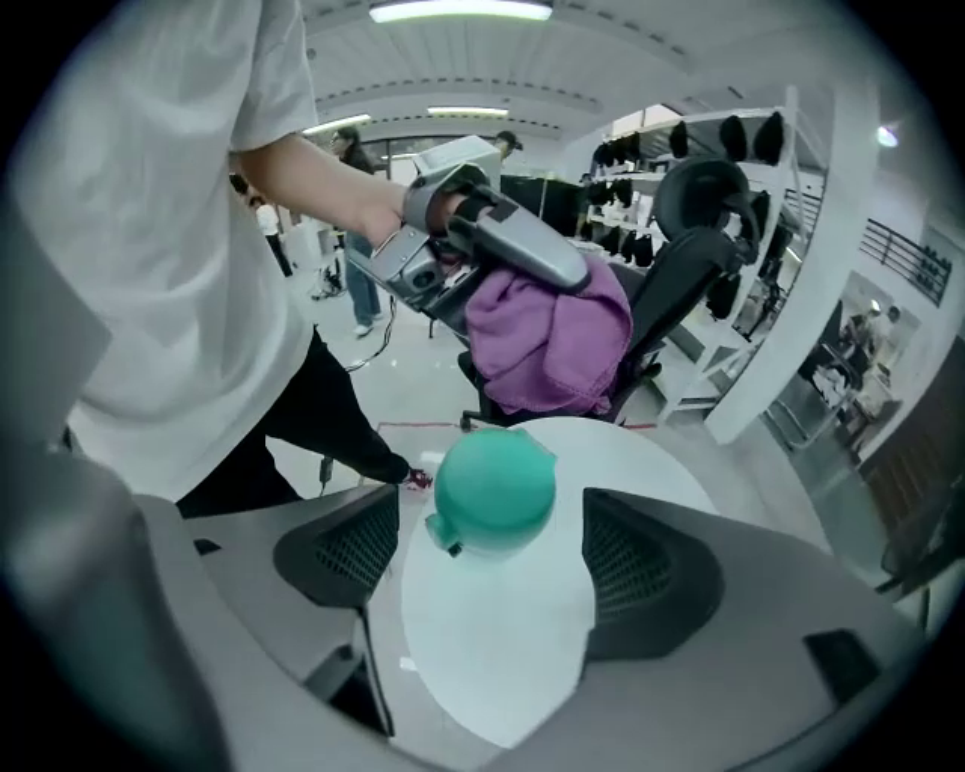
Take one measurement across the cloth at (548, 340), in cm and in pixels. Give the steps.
Real span ≈ 10.8 cm
Edges: (472, 352), (630, 328)
Span in the image = √((630 - 472)² + (352 - 328)²) = 160 px
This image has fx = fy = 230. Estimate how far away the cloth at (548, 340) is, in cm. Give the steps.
Depth = focal length · real span / span in the image = 230 · 10.8 / 160 = 15.5 cm
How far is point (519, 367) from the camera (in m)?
0.163
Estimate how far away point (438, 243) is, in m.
0.172
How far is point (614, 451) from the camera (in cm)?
36.4
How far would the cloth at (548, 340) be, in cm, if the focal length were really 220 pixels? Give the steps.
Depth = focal length · real span / span in the image = 220 · 10.8 / 160 = 14.8 cm
